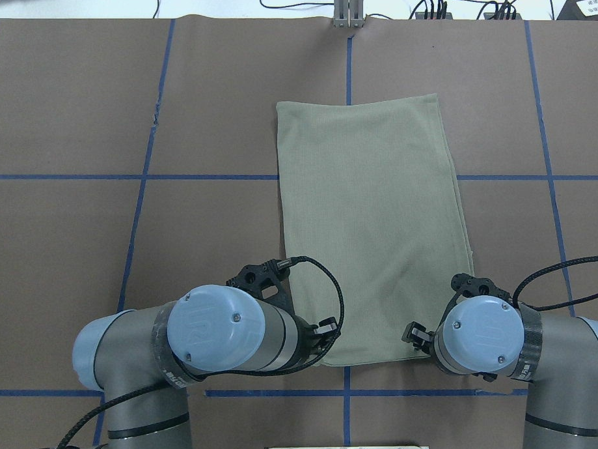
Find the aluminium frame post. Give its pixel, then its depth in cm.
(348, 12), 99.1 cm
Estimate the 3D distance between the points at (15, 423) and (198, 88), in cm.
69.1
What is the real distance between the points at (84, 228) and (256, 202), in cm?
32.1
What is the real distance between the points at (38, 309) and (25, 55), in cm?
58.1
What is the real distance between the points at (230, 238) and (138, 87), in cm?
41.2
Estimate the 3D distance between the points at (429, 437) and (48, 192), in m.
0.837
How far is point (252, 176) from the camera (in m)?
0.896
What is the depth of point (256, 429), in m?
0.736
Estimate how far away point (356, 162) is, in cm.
90.1
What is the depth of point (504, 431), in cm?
73.7
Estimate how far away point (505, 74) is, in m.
0.986
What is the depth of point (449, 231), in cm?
85.0
